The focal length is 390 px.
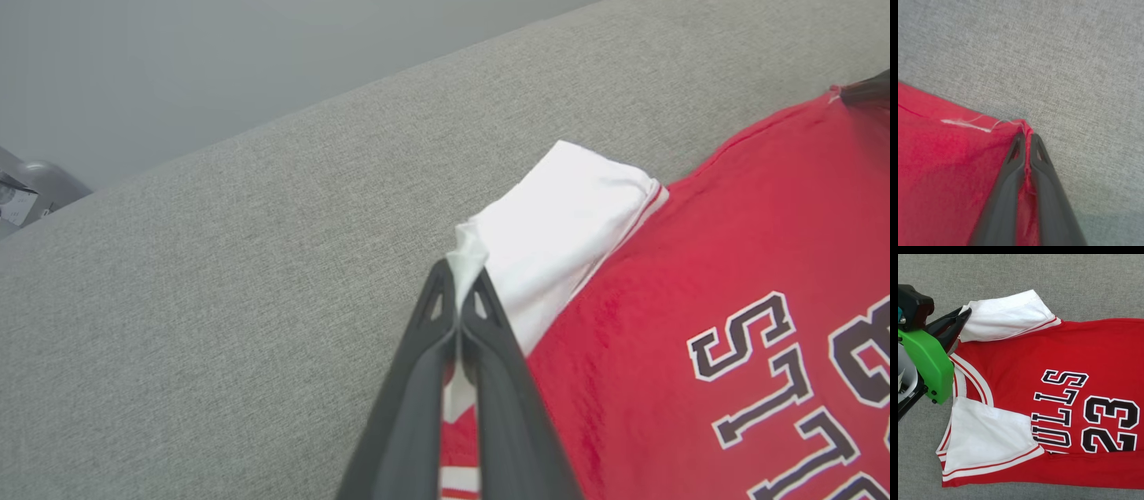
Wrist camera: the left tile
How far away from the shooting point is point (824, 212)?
0.753 feet

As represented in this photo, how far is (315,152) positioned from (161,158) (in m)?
0.382

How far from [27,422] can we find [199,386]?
10.4cm

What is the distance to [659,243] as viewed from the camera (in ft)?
0.728

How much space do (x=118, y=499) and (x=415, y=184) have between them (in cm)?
23.0

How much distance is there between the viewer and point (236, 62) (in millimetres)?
446

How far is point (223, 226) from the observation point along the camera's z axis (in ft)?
0.805

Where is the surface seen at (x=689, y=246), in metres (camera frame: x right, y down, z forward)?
(0.142, -0.002, 0.221)

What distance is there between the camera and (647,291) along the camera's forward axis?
0.210 metres

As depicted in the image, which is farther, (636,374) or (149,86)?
(149,86)

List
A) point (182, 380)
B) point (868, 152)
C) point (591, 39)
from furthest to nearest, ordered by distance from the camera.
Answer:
point (591, 39) > point (868, 152) > point (182, 380)

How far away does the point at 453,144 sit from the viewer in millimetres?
266

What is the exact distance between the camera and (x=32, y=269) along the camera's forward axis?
246mm

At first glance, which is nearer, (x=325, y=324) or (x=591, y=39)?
(x=325, y=324)

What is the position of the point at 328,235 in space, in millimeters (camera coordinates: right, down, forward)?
(-73, -9, 237)

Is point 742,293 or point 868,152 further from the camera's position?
point 868,152

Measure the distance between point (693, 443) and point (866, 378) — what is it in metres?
0.106

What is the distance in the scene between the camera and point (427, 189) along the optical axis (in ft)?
0.814

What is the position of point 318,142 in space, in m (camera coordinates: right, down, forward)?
(-0.093, -0.080, 0.279)

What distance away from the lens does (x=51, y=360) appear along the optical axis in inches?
8.38

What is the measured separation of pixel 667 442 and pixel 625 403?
0.025 meters

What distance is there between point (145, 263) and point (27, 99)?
1.120ft

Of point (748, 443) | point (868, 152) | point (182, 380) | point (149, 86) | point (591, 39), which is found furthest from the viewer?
point (149, 86)
